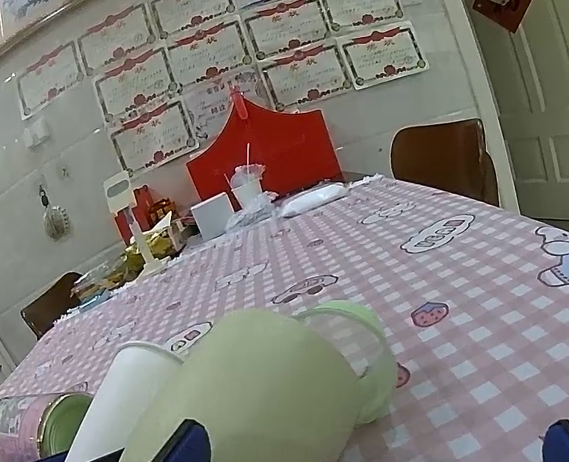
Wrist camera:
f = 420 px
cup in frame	Yes.
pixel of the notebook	Can't see any notebook.
